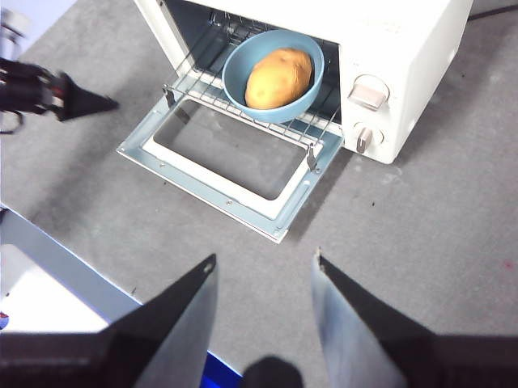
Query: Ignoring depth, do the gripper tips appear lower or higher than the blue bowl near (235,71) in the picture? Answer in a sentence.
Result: In the picture, the gripper tips appear lower than the blue bowl near (235,71).
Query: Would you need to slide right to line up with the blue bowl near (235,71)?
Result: No
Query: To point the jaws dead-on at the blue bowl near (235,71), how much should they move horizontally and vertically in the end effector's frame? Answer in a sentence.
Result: Aligning the claw with the blue bowl near (235,71) in the tool frame takes 1.4 in left and 1.9 in up.
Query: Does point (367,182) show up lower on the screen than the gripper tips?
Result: No.
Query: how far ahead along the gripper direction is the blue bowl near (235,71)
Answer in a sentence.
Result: Moving straight along its axis, the tool tip reaches the level of the blue bowl near (235,71) after 14.0 in.
